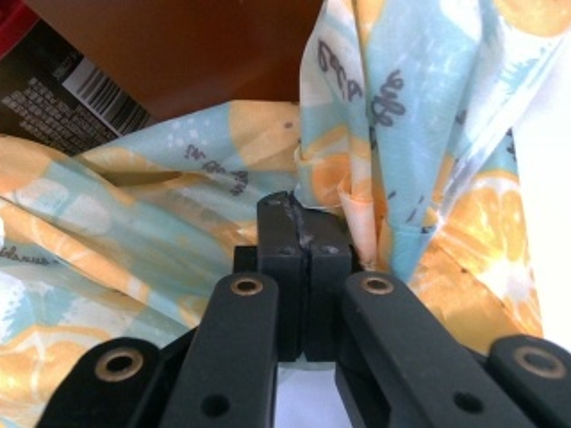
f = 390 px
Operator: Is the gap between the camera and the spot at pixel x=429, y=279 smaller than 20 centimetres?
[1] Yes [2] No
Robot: 1
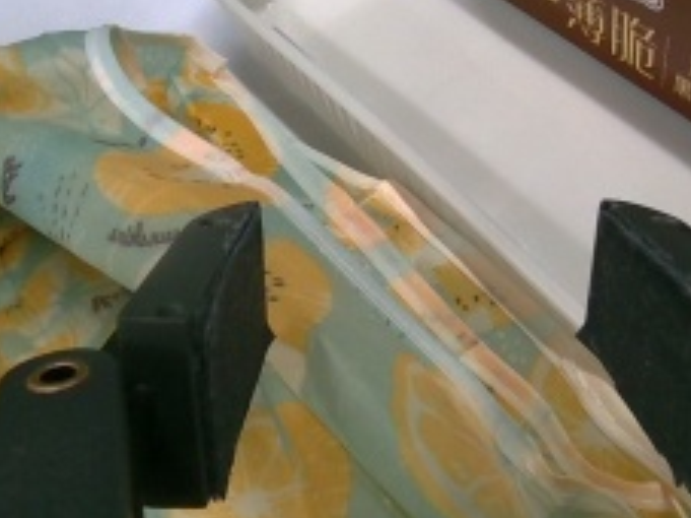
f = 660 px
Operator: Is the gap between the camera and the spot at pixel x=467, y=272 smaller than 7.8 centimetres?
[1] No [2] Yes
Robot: 1
